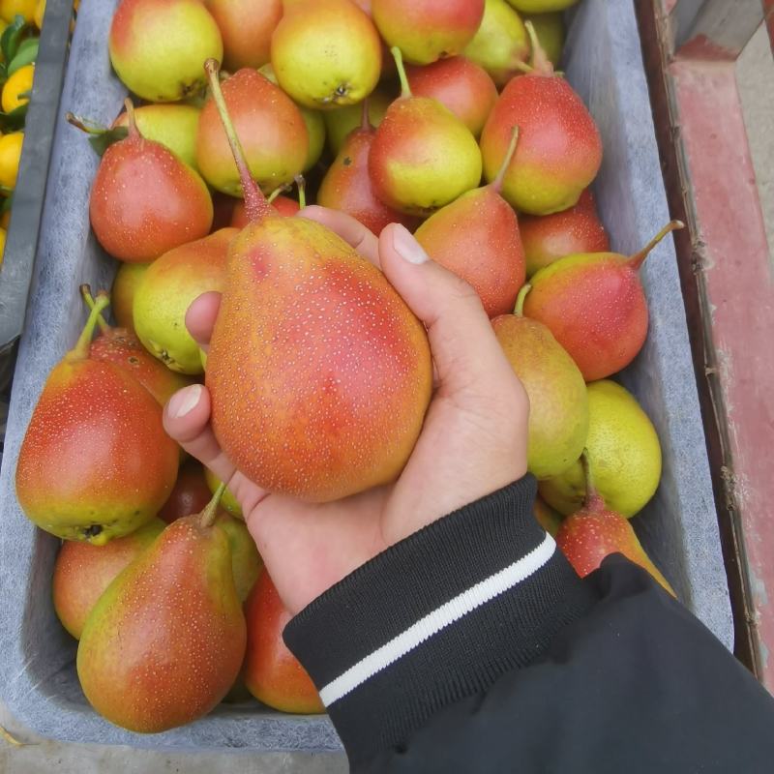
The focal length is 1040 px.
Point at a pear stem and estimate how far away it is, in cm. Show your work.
Pixel: (237, 150)
Edge pixels: (208, 59), (260, 218)
Apparent size = √((260 − 208)² + (218 − 59)²) = 167 px
True size ≈ 5.7 cm
Depth = focal length × true size / apparent size = 1040 × 5.7 / 167 = 35.5 cm
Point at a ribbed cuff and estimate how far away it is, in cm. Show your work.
Pixel: (435, 617)
Edge pixels: (322, 699), (551, 539)
Apparent size = √((551 − 322)² + (699 − 539)²) = 279 px
True size ≈ 9.3 cm
Depth = focal length × true size / apparent size = 1040 × 9.3 / 279 = 34.7 cm
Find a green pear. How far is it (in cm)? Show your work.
Pixel: (546, 392)
Edge pixels: (519, 293), (567, 467)
Apparent size = √((567 − 519)² + (467 − 293)²) = 180 px
True size ≈ 7.7 cm
Depth = focal length × true size / apparent size = 1040 × 7.7 / 180 = 44.5 cm
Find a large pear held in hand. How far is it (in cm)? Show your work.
Pixel: (311, 359)
Edge pixels: (214, 65), (349, 491)
Apparent size = √((349 − 214)² + (491 − 65)²) = 447 px
True size ≈ 14.5 cm
Depth = focal length × true size / apparent size = 1040 × 14.5 / 447 = 33.7 cm
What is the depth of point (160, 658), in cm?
39.8
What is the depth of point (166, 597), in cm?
40.4
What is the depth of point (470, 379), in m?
0.373
